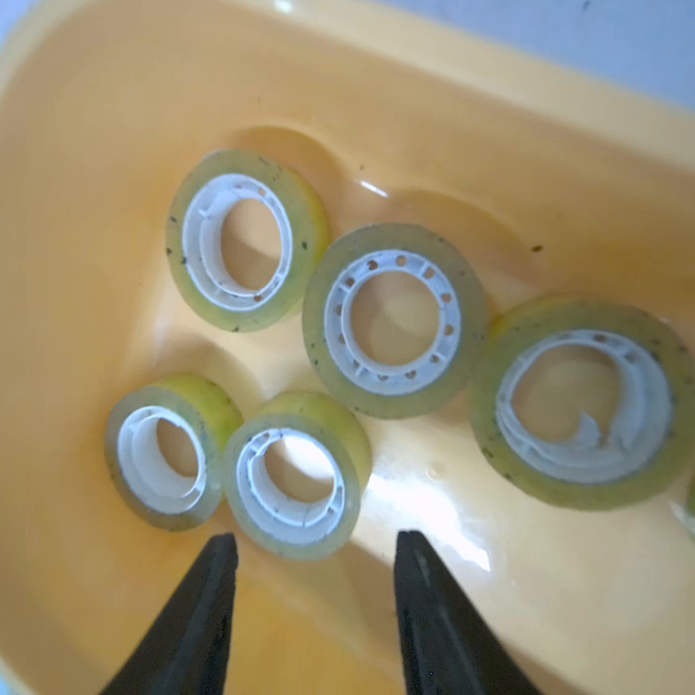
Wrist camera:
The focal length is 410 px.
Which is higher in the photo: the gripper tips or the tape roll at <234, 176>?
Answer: the tape roll at <234, 176>
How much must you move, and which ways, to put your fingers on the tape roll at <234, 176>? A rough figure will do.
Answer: left by 1 inch; up by 3 inches; forward by 2 inches
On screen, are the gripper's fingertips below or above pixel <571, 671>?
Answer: above
